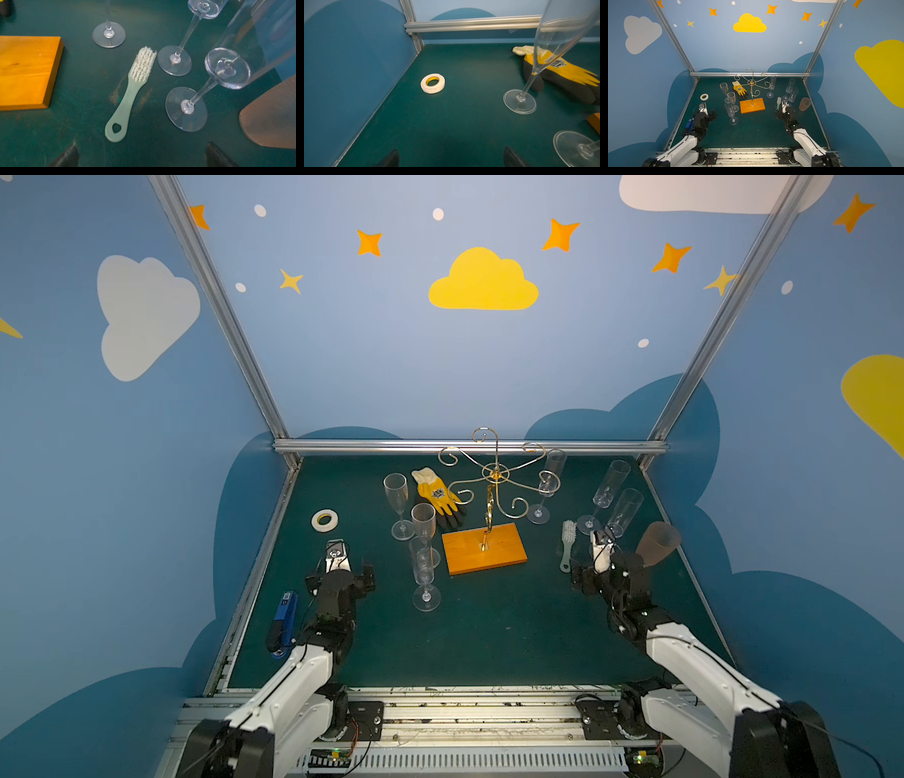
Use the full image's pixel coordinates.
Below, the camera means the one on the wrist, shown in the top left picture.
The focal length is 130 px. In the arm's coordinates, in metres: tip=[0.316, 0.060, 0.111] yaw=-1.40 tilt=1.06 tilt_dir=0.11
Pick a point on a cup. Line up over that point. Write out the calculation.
Cup: at (286, 109)
Where the gripper would land: (129, 158)
Error right in the image ≈ 0.192 m
Error up in the image ≈ 0.045 m
Image right, in the arm's axes = (cos(yaw), sin(yaw)) = (cos(-1.40), sin(-1.40)) = (0.170, -0.985)
Image up, in the arm's axes = (-sin(yaw), cos(yaw)) = (0.985, 0.170)
Move = error right × image right + error up × image up = 0.192 × (0.170, -0.985) + 0.045 × (0.985, 0.170) = (0.077, -0.181) m
Goal = tip + move = (0.316, 0.060) + (0.077, -0.181) = (0.393, -0.121) m
Length of the move = √(0.077² + (-0.181)²) = 0.197 m
Lined up already (within 0.02 m)? 0.197 ≥ 0.02, so no
